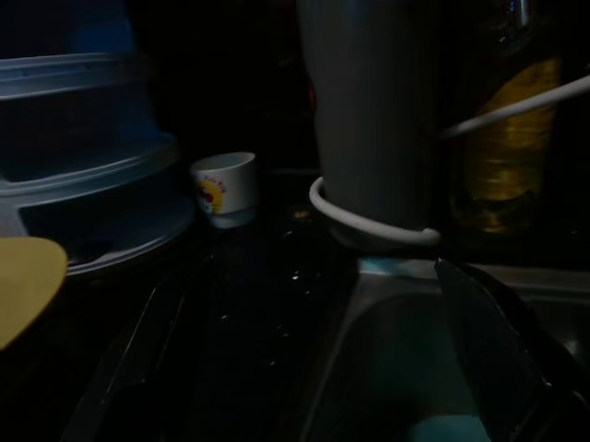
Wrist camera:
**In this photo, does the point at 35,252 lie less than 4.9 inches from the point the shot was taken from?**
No.

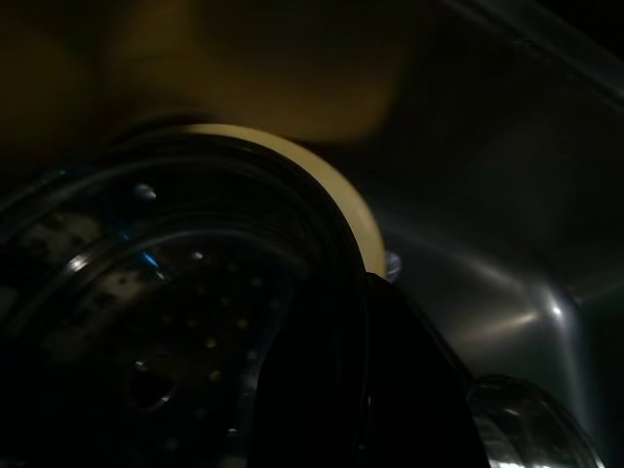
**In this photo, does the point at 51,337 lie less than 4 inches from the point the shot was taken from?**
No.

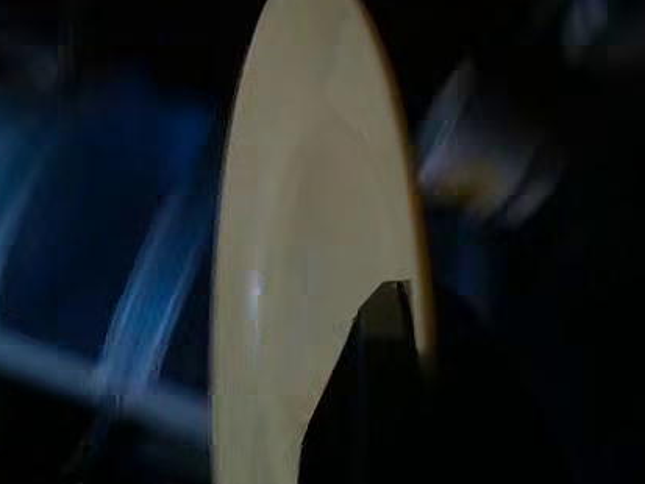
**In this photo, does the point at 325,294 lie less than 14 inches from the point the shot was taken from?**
Yes.

